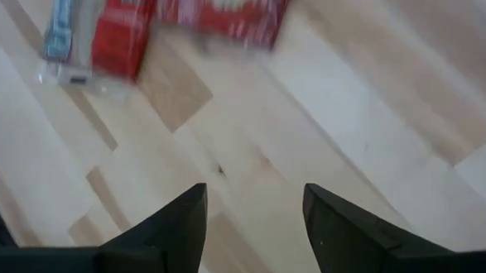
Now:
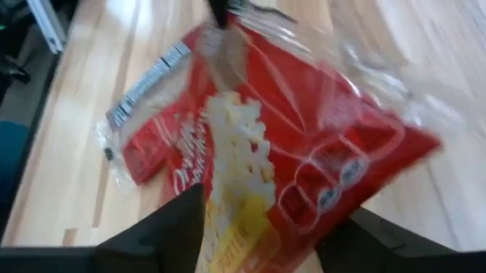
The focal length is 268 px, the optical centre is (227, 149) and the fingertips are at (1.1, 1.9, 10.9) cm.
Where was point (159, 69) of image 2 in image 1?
out of view
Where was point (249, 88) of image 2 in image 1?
out of view
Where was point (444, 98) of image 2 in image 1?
out of view
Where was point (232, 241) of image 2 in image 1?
out of view
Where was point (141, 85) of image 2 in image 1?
[63, 0]
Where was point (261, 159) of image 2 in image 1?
out of view
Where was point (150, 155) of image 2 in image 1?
[127, 44]
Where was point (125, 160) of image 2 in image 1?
[103, 69]
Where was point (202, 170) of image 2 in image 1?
out of view
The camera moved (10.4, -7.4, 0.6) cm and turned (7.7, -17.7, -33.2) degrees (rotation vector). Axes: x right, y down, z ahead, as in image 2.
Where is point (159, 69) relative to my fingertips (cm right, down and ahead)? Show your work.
Same point in image 1: out of view, so can't triangulate
Depth by eye ≈ 26.8 cm
Right of the camera = (x - centre x) * depth / focal length = (159 - 227) * 26.8 / 268 = -6.8 cm
Down from the camera = (y - centre y) * depth / focal length = (69 - 149) * 26.8 / 268 = -8.0 cm
From the fingertips = (right, down, depth) - fingertips = (-6.8, -8.0, 26.8) - (1.1, 1.9, 10.9) = (-7.9, -9.9, 15.9) cm
Between the fingers? no
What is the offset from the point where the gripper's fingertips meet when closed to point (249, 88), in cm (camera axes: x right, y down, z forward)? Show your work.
Same point in image 1: out of view, so can't triangulate
Depth by eye ≈ 9.9 cm
Right of the camera = (x - centre x) * depth / focal length = (249 - 227) * 9.9 / 268 = 0.8 cm
Down from the camera = (y - centre y) * depth / focal length = (88 - 149) * 9.9 / 268 = -2.3 cm
From the fingertips = (right, down, depth) - fingertips = (0.8, -2.3, 9.9) - (1.1, 1.9, 10.9) = (-0.3, -4.2, -1.0) cm
Between the fingers? no
